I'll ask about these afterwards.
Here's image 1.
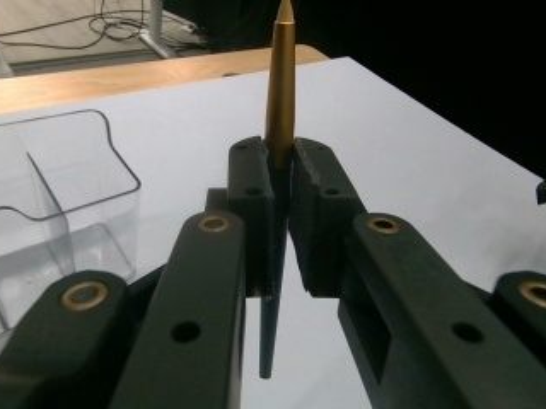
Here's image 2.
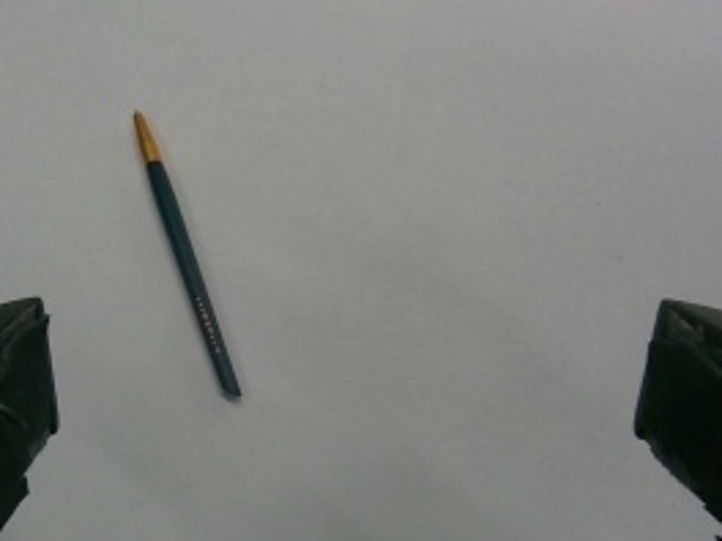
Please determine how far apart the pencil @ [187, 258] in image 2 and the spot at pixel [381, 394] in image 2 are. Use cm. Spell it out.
eight centimetres
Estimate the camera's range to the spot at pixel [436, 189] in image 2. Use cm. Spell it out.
twenty-four centimetres
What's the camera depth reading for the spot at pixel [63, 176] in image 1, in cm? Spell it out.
twenty-three centimetres
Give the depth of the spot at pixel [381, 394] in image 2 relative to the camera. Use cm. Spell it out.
eighteen centimetres
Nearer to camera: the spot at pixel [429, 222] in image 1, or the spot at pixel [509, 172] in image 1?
the spot at pixel [429, 222] in image 1
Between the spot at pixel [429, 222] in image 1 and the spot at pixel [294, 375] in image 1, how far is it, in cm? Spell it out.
twenty-four centimetres
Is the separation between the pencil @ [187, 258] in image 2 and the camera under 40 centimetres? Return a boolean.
true
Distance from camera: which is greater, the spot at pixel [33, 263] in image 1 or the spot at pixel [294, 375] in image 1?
the spot at pixel [294, 375] in image 1
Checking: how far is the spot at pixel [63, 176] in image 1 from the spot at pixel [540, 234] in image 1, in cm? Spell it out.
fifty centimetres
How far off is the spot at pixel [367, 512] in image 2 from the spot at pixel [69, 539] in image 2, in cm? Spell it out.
eight centimetres
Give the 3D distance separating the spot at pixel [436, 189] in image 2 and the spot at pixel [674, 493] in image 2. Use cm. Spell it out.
thirteen centimetres
